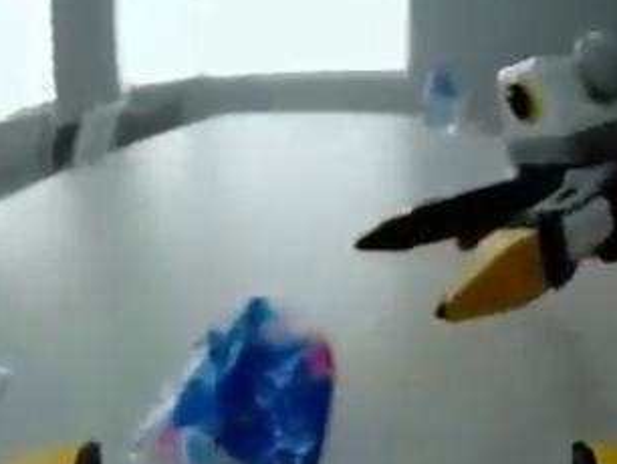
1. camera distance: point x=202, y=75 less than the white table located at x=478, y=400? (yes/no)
No
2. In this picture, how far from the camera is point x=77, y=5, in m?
2.327
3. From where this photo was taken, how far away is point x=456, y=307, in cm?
13.7
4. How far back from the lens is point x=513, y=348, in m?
0.291
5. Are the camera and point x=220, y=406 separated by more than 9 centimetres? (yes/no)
Yes
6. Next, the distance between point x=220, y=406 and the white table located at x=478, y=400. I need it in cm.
16.2
